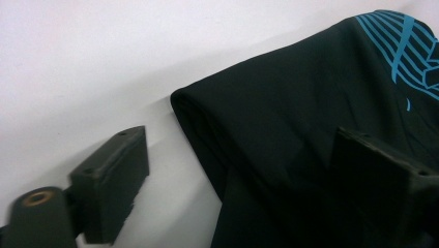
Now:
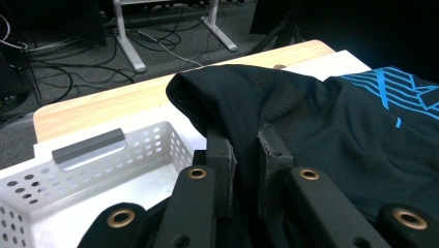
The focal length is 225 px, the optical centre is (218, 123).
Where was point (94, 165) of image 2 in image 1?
out of view
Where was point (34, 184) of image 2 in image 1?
out of view
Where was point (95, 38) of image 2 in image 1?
out of view
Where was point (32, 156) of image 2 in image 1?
out of view
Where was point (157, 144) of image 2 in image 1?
out of view
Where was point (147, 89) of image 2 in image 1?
out of view
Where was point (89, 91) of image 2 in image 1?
out of view
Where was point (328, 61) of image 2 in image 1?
out of view
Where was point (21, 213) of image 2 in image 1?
out of view
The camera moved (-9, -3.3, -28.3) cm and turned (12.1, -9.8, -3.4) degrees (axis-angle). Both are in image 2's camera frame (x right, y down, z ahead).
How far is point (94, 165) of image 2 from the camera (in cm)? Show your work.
Same point in image 1: out of view, so can't triangulate
Depth ~ 29.0 cm
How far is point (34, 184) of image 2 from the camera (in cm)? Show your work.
Same point in image 1: out of view, so can't triangulate
Depth ~ 25.8 cm
